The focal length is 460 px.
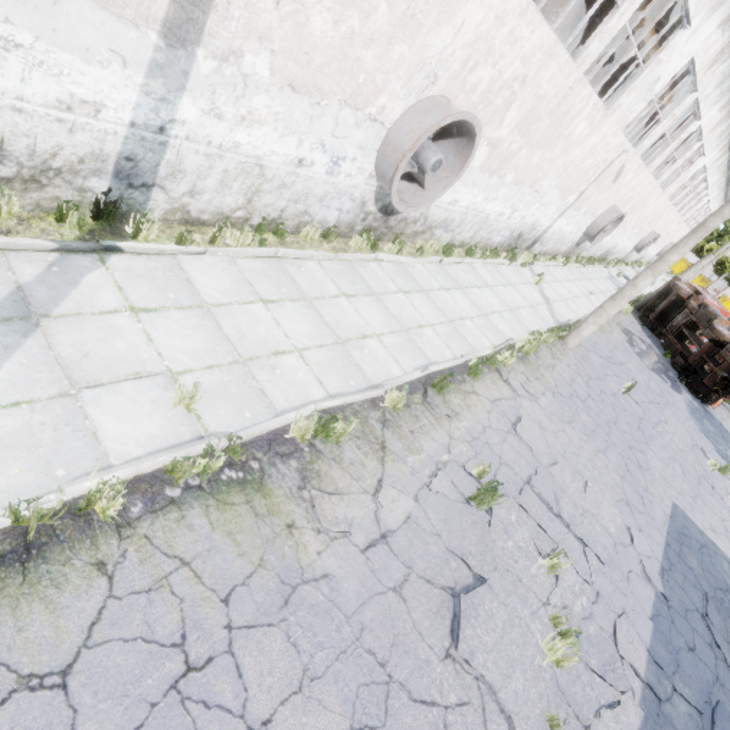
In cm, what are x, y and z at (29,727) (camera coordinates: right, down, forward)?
(-213, 231, 300)

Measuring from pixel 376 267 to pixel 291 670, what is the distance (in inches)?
318

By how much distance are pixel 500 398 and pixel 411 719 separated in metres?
6.44

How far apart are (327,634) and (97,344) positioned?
3.82 m

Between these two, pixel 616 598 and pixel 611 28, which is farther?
pixel 611 28

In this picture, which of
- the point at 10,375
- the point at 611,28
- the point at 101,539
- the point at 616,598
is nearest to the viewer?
the point at 101,539

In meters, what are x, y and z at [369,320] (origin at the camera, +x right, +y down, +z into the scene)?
(0.09, -0.84, 8.70)

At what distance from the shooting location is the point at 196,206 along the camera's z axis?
7.22 m

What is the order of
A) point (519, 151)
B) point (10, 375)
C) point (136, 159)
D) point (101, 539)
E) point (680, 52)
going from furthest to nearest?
point (680, 52), point (519, 151), point (136, 159), point (10, 375), point (101, 539)

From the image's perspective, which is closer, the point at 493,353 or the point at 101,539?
the point at 101,539

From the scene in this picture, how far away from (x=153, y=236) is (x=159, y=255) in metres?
0.26

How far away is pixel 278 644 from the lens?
4124mm

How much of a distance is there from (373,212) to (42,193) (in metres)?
6.29

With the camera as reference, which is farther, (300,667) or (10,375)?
(10,375)

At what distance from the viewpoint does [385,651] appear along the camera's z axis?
463 cm

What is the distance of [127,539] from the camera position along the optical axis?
401 centimetres

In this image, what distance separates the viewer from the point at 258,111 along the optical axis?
6.52 m

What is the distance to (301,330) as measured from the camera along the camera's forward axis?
731 cm

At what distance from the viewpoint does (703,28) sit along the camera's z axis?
42.0 ft

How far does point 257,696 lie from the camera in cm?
378

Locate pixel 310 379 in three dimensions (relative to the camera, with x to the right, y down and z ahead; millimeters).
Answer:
(-778, 207, 6668)

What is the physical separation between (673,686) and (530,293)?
1223 cm

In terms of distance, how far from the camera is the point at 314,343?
728 centimetres
